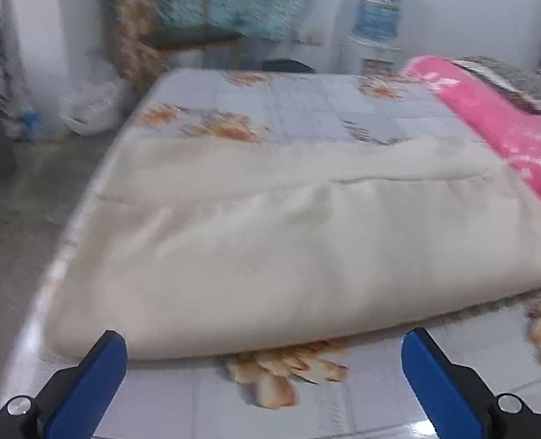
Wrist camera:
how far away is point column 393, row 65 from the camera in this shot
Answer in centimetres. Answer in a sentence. The distance between the lens and point column 393, row 65 is 178.3 centimetres.
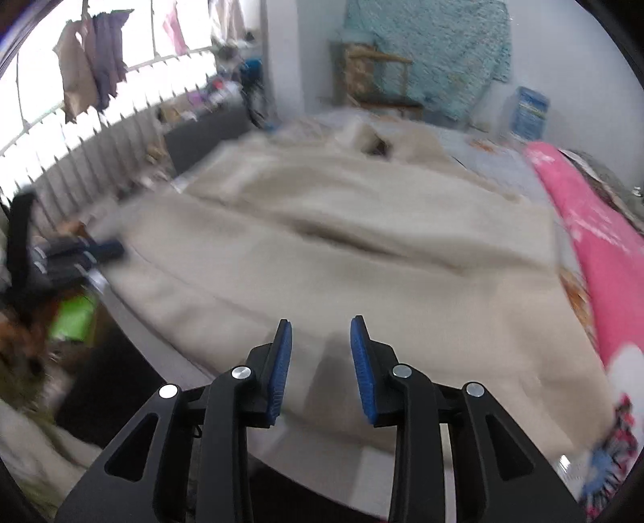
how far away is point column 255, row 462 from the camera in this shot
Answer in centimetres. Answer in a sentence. The distance between the lens and point column 255, row 462 is 10.6 centimetres.
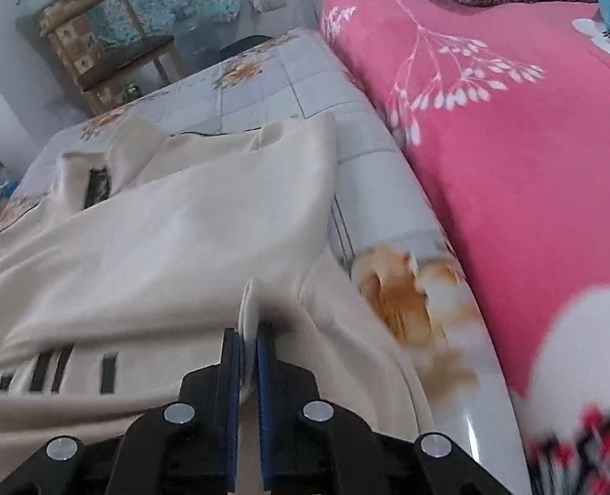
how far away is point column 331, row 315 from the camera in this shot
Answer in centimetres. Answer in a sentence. The distance between the lens and point column 331, row 315 is 18.9 centimetres.
